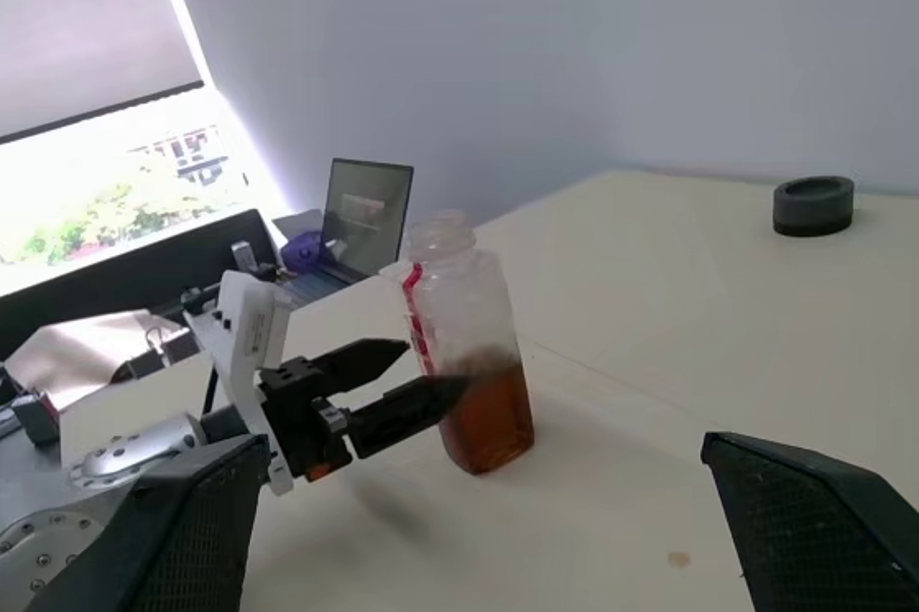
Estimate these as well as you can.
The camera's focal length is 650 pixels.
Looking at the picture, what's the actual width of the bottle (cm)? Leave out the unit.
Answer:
5.9
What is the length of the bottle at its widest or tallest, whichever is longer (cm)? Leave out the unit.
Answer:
15.9
